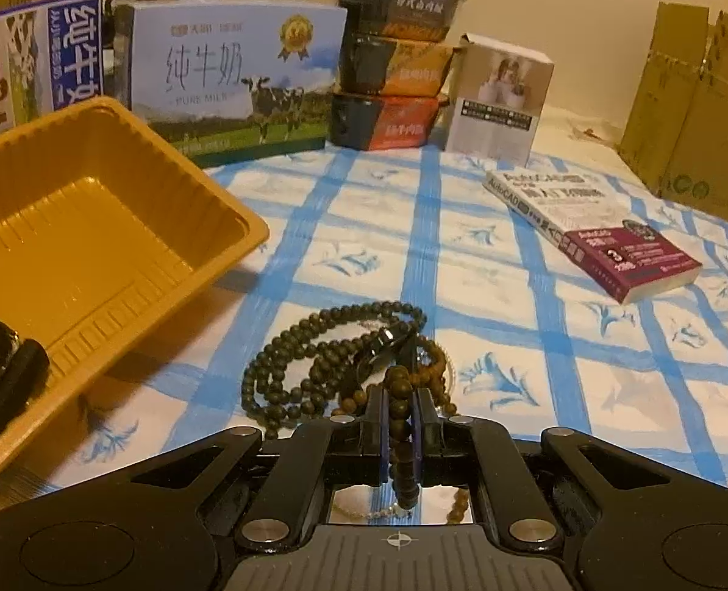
Of the spot at (x=701, y=395) and the spot at (x=338, y=108), the one nearer the lens is the spot at (x=701, y=395).
From the viewpoint of this photo, the spot at (x=285, y=365) is 0.286 metres away.
For the spot at (x=685, y=363) versus the spot at (x=618, y=141), the deeper object is the spot at (x=618, y=141).
